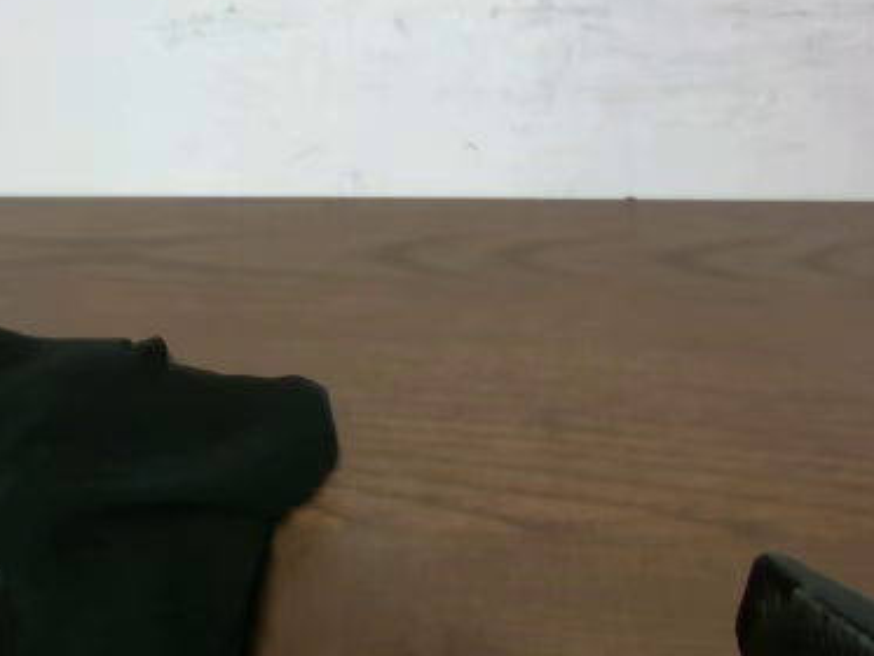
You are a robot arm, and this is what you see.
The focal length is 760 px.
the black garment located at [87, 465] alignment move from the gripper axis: left 0.097 metres, down 0.090 metres
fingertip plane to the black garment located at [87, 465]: 0.151 metres
